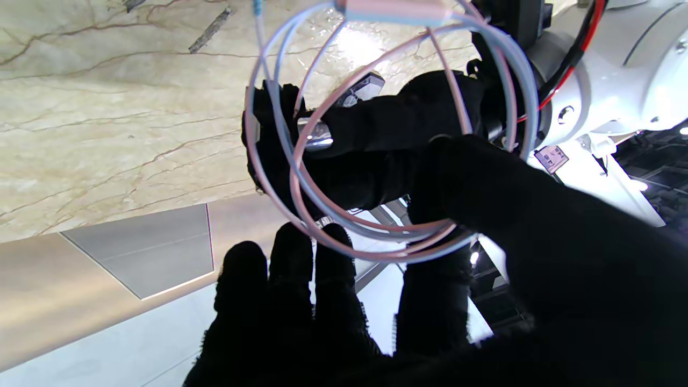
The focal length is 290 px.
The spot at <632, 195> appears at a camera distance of 271.3 centimetres.
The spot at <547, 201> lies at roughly 6.2 centimetres from the camera.
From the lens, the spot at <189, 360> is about 42.3 centimetres away.
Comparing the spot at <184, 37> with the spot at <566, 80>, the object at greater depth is the spot at <184, 37>.
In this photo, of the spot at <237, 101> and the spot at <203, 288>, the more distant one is the spot at <203, 288>.
